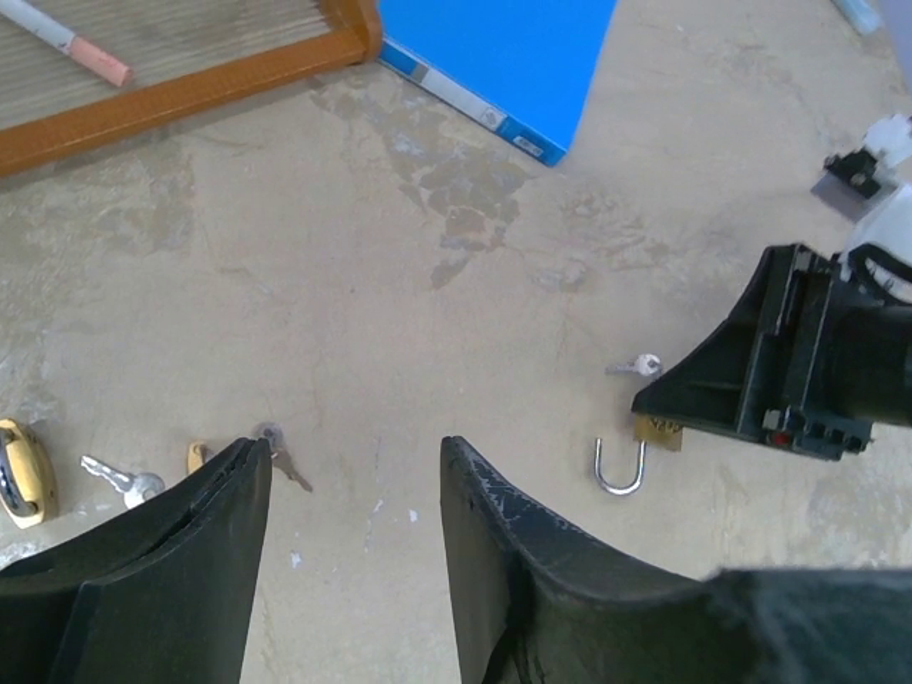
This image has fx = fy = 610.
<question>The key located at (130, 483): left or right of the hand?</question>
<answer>left</answer>
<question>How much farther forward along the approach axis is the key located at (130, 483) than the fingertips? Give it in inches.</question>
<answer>3.0 in</answer>
